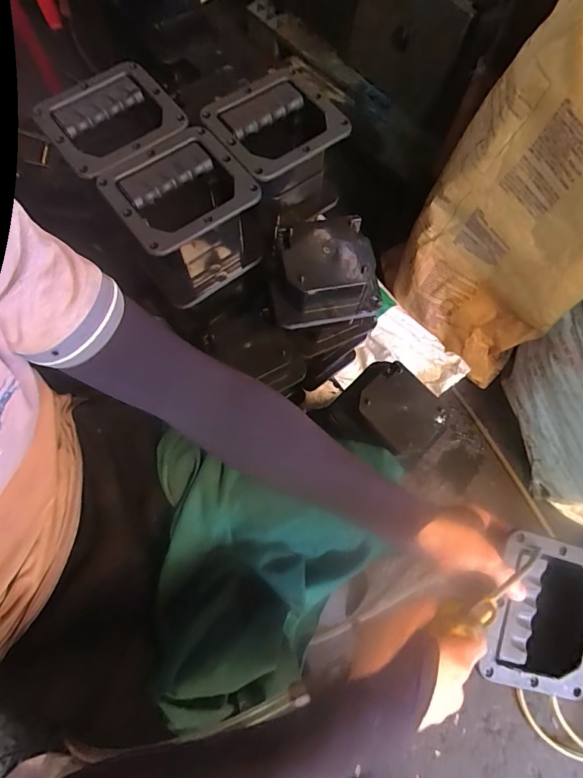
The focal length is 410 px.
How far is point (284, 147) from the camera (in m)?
0.508
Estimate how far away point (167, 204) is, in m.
0.471
